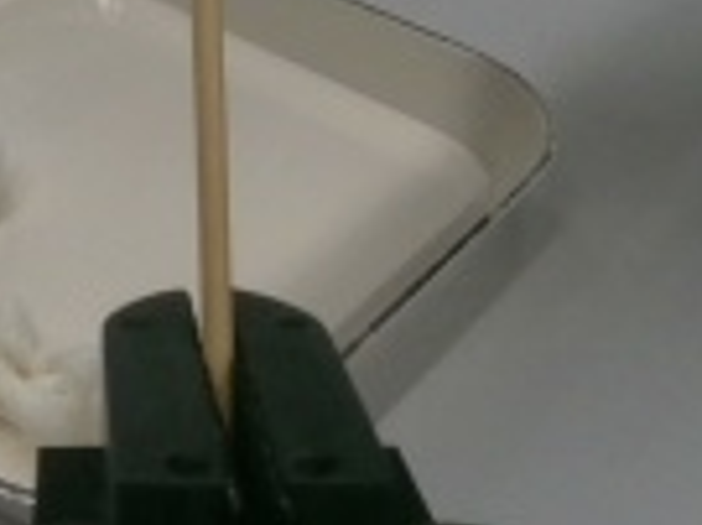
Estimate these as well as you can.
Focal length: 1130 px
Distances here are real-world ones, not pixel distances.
measured distance the spot at pixel <33, 168> to the spot at pixel <356, 408>: 6.3 inches
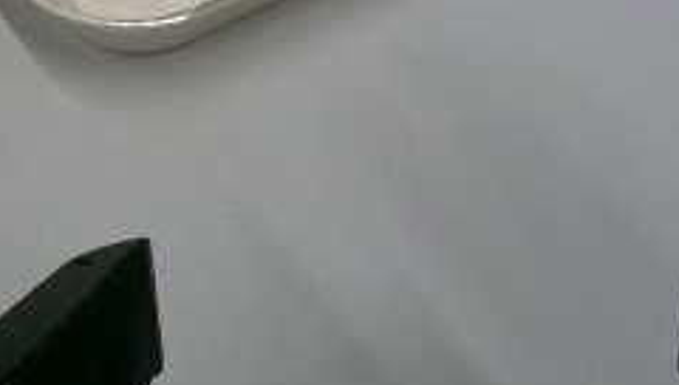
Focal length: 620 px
measured distance the spot at pixel <89, 202> to the spot at pixel <372, 267>: 2.7 inches
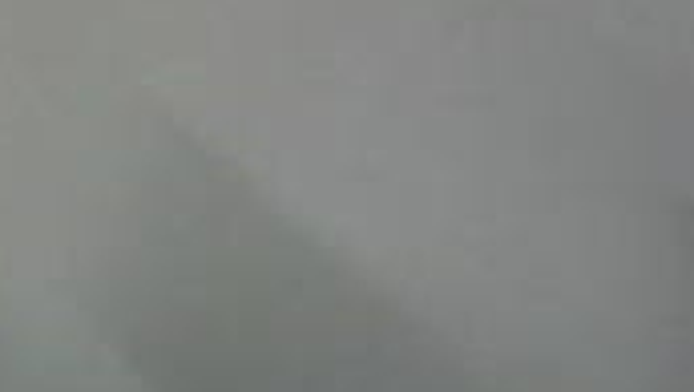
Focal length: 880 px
measured distance the spot at pixel <474, 240> to the spot at pixel <534, 187>: 0.4 inches
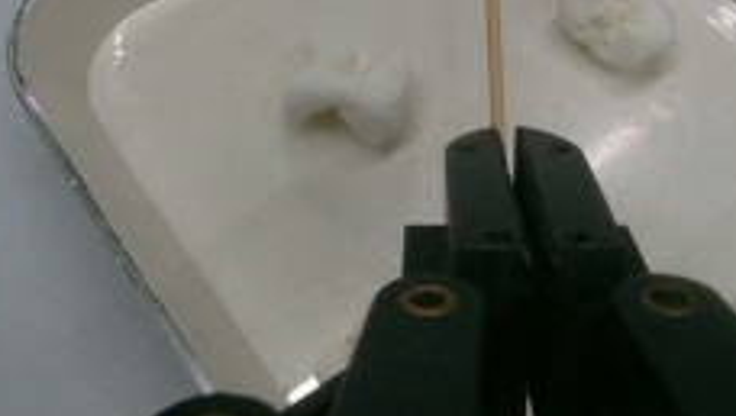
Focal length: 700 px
measured distance the spot at pixel <508, 72> to the spot at pixel <715, 208>: 2.0 inches
